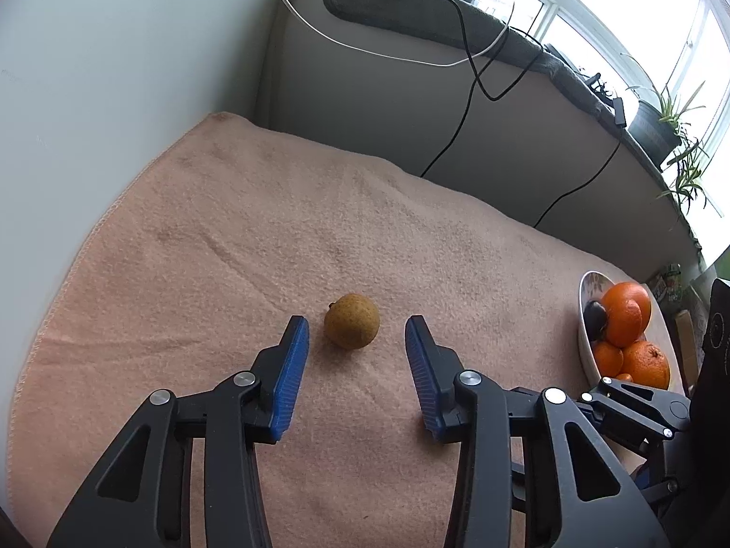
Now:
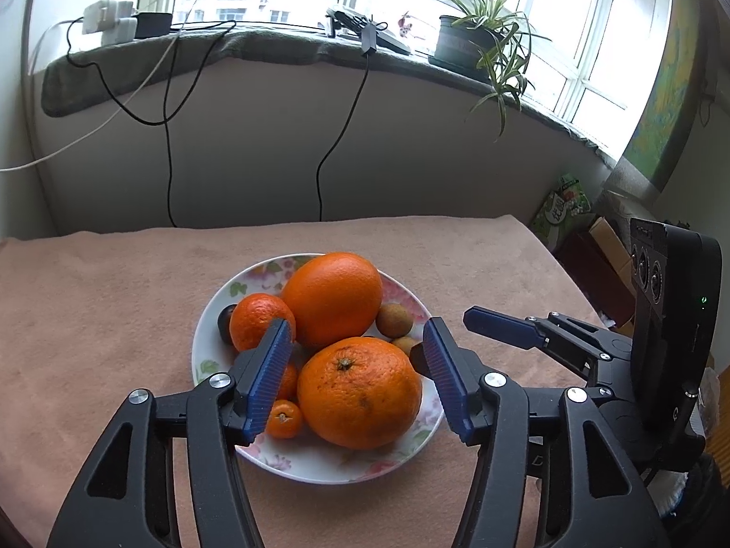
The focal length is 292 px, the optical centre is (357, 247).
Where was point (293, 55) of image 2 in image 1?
[581, 101]
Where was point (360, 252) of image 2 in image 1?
hidden
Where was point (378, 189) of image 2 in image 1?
[573, 228]
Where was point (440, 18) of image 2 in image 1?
[640, 101]
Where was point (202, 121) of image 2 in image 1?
[501, 114]
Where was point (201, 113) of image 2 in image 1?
[504, 106]
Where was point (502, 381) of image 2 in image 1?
on the gripper
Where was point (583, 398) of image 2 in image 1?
on the gripper
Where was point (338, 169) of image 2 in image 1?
[563, 202]
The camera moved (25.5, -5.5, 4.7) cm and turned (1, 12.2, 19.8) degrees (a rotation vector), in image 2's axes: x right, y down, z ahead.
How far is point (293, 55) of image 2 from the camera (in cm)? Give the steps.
In image 1: (581, 101)
Lens distortion: too large to triangulate
Estimated depth: about 31.2 cm
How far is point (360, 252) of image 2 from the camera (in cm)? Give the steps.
In image 1: hidden, so can't triangulate
Estimated depth: about 31.2 cm
